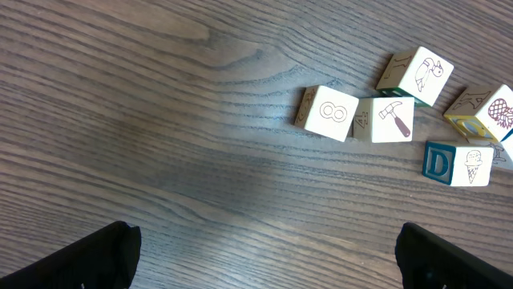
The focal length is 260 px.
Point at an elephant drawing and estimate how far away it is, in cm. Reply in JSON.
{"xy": [428, 68], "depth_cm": 17.5}
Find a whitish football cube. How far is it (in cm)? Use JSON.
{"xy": [329, 105], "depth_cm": 17.1}
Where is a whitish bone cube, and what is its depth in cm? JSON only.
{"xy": [383, 116], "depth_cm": 17.8}
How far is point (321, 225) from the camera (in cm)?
21.6
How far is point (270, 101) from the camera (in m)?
0.20
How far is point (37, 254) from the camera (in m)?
0.19
